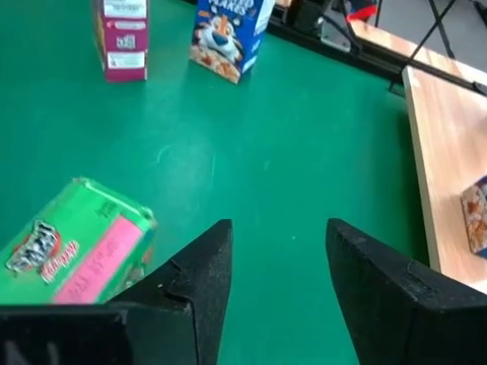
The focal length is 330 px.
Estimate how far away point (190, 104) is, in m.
0.369
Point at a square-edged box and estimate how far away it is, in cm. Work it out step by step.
Location: (231, 20)
Edge pixels: (196, 22), (260, 43)
Apparent size = sqrt((260 - 196)^2 + (43 - 22)^2) = 67 px
True size ≈ 7.7 cm
Depth = focal length * true size / apparent size = 330 * 7.7 / 67 = 37.9 cm
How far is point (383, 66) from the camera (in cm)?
52.0
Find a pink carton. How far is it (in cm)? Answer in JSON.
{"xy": [121, 14], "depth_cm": 30.1}
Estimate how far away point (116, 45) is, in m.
0.323
